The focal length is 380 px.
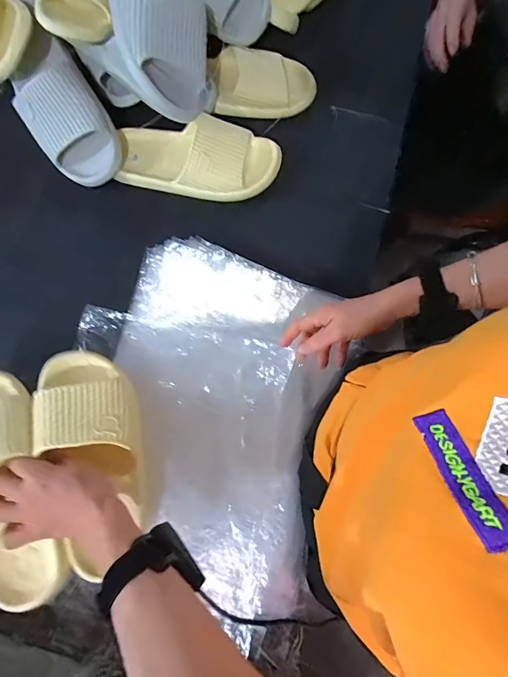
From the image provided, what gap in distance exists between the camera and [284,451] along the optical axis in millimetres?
466

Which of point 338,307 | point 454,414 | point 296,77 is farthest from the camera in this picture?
point 296,77

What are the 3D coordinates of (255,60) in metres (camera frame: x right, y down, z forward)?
(0.003, -0.434, 0.587)

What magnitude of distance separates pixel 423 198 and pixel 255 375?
774 millimetres

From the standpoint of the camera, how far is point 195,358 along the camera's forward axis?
0.503 m

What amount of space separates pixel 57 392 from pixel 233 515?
0.249 metres

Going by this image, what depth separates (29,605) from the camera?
0.369 metres

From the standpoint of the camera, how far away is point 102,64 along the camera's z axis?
54.8 cm

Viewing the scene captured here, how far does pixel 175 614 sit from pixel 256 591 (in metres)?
0.205

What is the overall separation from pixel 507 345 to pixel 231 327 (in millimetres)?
378

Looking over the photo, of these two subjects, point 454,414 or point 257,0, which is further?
point 257,0

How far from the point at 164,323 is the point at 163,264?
0.082 metres

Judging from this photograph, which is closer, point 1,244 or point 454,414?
point 454,414

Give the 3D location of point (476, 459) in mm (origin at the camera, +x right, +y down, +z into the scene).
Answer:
(97, 53, 164)

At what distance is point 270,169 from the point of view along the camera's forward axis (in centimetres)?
57.9

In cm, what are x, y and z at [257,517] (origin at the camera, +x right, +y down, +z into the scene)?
(0.4, 21.7, 45.6)

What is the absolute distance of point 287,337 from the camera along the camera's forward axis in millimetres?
468

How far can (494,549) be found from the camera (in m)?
0.139

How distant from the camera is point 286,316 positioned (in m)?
0.524

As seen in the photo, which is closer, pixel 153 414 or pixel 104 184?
pixel 153 414

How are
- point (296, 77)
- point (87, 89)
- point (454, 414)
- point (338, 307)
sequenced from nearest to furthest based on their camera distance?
point (454, 414), point (338, 307), point (87, 89), point (296, 77)

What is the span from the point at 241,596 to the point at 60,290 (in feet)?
1.625

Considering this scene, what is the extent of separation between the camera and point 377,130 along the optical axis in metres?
0.621
